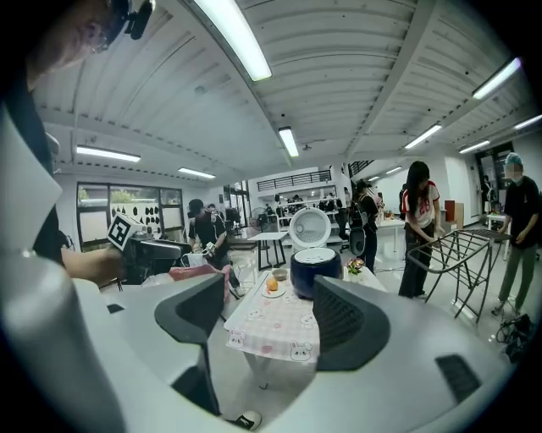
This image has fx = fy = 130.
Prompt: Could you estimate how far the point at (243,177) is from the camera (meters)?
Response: 4.71

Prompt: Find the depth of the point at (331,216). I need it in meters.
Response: 3.62

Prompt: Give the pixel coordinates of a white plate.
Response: (273,294)

